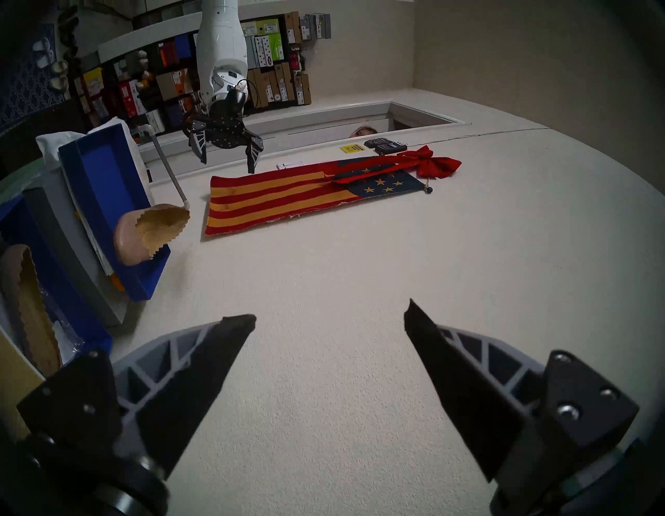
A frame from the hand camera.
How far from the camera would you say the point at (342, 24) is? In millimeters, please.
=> It's roughly 1949 millimeters from the lens.
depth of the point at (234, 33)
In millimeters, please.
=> I'd estimate 485 millimeters.
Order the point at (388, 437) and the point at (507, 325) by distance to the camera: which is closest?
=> The point at (388, 437) is closer.
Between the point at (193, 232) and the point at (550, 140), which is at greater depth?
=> That would be the point at (550, 140).
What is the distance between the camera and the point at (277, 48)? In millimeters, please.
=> The point at (277, 48) sits about 1825 millimeters away.
